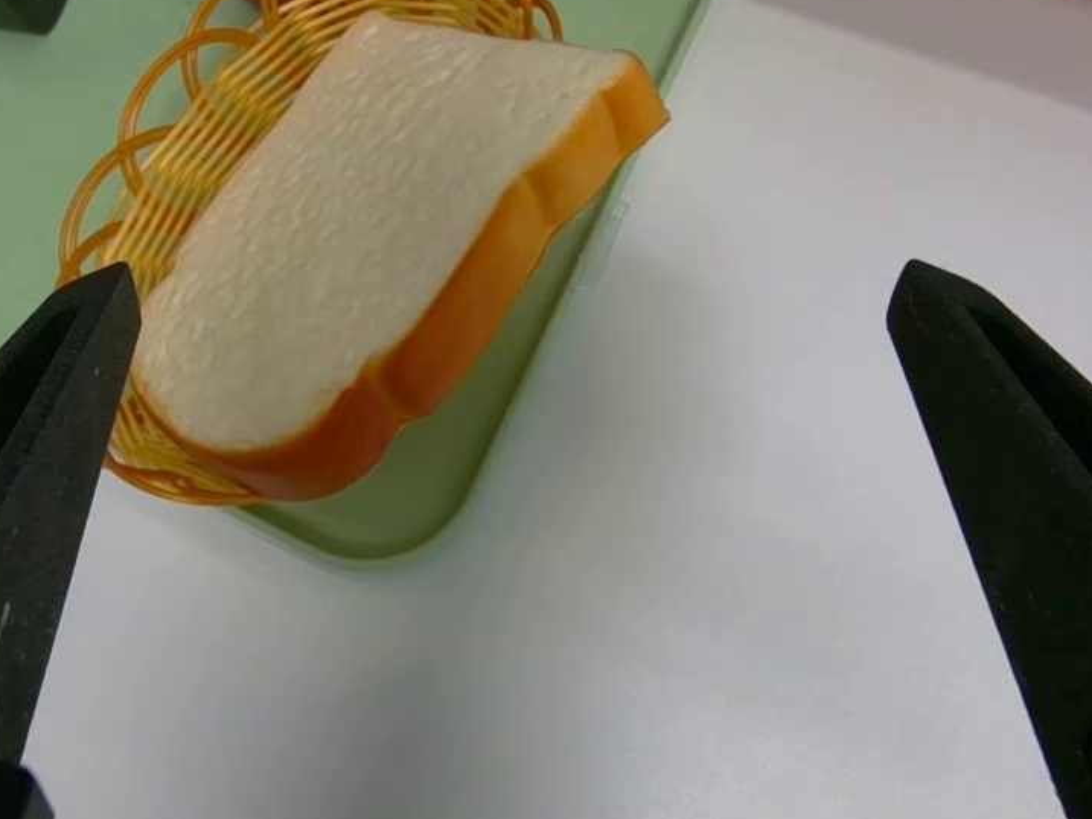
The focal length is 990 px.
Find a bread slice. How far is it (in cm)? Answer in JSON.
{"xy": [454, 134], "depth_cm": 24.1}
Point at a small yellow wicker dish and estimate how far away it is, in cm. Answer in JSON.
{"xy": [169, 160], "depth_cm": 28.6}
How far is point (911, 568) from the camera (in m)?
0.274
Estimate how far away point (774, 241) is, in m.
0.304
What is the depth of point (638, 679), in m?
0.274
